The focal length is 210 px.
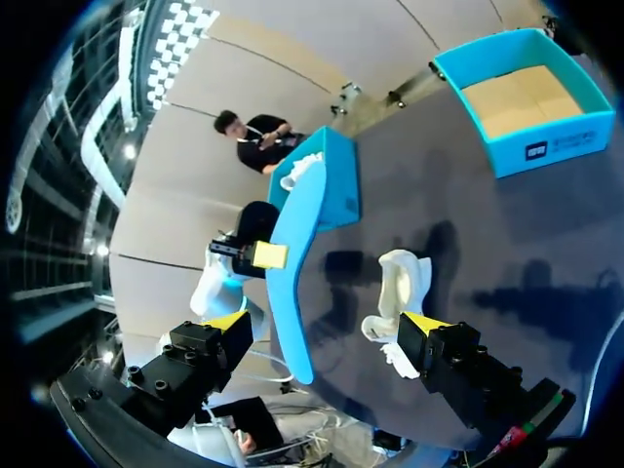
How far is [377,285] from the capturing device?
526 millimetres

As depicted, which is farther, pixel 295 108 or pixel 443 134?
pixel 295 108

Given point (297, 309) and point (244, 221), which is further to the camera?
point (244, 221)

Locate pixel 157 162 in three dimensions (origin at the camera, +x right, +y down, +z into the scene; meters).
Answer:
(-1.499, -0.690, 1.271)

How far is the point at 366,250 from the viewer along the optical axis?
57.8 centimetres

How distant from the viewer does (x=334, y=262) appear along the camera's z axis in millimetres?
668

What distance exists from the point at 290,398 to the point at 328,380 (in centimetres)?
69.1

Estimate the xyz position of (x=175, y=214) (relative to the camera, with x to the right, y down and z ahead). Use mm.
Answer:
(-1280, -219, 1394)

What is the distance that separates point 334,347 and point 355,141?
71.4 centimetres

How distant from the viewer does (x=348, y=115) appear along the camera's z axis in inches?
78.96

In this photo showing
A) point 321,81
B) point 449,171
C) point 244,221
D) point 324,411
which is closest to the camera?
point 244,221

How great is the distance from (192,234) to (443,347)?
1.818 m

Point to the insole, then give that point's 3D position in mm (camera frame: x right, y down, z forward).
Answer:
[293,283], at (-29, 39, 181)

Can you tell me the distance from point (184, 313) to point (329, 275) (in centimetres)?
150.8

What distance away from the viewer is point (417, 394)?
355 mm

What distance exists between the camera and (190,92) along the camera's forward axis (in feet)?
4.053

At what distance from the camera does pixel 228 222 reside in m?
1.737

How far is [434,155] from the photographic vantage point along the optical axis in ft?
1.451
